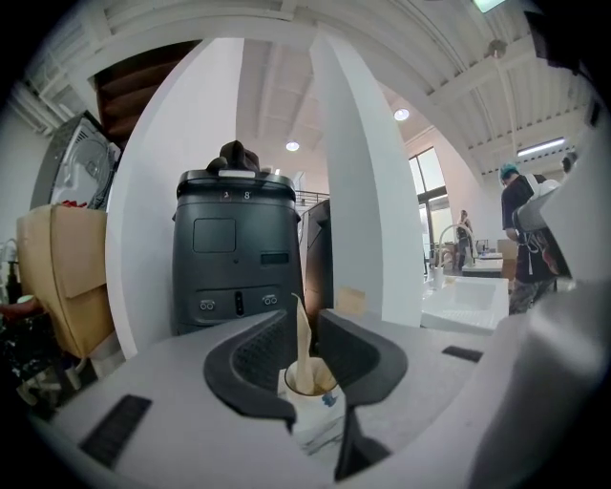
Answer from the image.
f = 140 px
When the spot at [263, 131] and the spot at [306, 149] are compared by distance to the camera, the closer is the spot at [263, 131].
The spot at [374, 133] has a depth from the camera of thirty-four centimetres.
A straight line from the spot at [374, 133] to the spot at [268, 124] would be six hundred seven centimetres long.
The spot at [268, 124] appears at a camera distance of four hundred forty-seven centimetres.
Seen from the camera, of the spot at [371, 181] and the spot at [306, 137] the further one is the spot at [306, 137].
The spot at [239, 215] lies at roughly fifty-one centimetres from the camera.
From the spot at [306, 149] to the spot at [263, 131] it is two hundred twelve centimetres.
